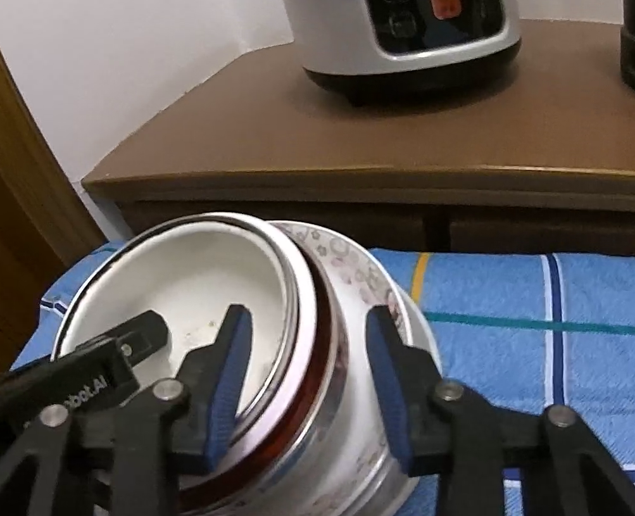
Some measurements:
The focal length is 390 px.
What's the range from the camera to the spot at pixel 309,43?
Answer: 27.9cm.
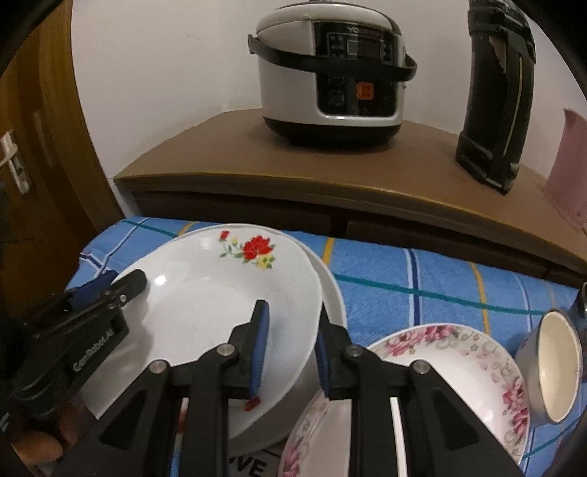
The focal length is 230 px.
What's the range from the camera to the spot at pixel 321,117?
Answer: 21.8cm.
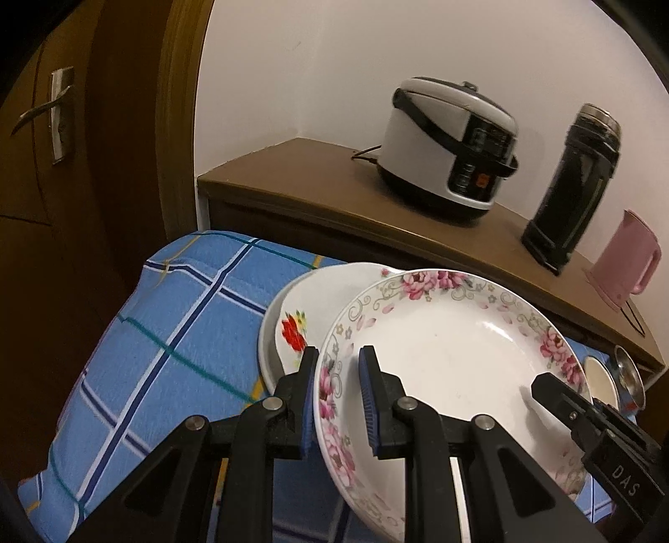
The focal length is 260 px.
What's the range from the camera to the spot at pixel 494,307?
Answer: 15.8cm.
